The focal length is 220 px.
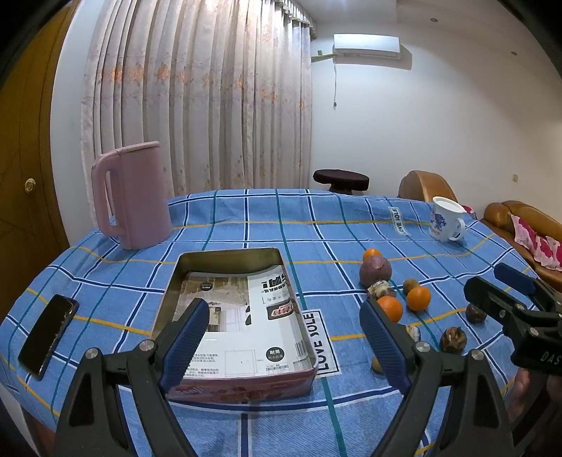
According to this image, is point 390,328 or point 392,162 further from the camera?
point 392,162

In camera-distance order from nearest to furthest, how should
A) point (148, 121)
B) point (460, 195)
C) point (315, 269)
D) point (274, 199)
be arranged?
point (315, 269)
point (274, 199)
point (148, 121)
point (460, 195)

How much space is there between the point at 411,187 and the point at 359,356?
68.92 inches

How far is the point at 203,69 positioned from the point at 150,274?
130.6 centimetres

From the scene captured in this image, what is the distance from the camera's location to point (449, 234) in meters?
0.442

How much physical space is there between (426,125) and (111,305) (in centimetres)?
294.6

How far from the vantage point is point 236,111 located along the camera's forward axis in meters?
1.278

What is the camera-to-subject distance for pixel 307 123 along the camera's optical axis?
2.326 m

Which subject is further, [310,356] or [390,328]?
[310,356]

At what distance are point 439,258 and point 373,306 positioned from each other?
0.403m

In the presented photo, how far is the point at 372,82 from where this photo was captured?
1.912 meters

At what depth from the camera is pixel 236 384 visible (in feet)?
0.449

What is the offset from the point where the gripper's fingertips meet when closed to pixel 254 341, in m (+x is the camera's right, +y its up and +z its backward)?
(-0.031, -0.074, -0.089)

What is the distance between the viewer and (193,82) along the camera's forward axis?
37.47 inches

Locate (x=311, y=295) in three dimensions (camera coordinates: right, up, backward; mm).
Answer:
(40, -73, -291)

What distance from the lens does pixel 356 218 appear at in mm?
513

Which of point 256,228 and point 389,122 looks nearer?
point 256,228

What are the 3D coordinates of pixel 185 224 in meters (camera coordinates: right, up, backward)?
(-0.238, 0.045, -0.490)

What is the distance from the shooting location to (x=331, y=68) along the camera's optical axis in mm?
2010

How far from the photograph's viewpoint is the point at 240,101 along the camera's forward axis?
1261mm

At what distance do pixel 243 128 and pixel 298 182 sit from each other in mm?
1137

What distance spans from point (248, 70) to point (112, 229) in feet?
5.123

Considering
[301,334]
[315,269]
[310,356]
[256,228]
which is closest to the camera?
[310,356]

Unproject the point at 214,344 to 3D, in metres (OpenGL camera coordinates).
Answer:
(-0.075, -0.112, -0.211)

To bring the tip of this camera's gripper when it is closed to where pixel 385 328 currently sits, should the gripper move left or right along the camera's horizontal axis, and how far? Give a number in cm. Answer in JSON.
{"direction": "right", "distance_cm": 4.5}

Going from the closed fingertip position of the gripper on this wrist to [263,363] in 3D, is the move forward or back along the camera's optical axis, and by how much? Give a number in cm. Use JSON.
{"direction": "forward", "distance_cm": 6.4}

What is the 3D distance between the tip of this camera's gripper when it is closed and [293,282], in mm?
188
